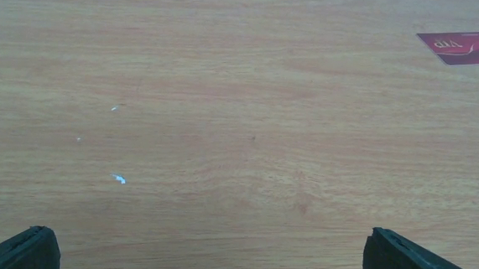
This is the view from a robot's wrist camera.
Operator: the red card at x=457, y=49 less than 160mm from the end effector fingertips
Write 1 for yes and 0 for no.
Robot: 0
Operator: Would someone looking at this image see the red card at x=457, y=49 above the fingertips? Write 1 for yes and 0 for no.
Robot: 1
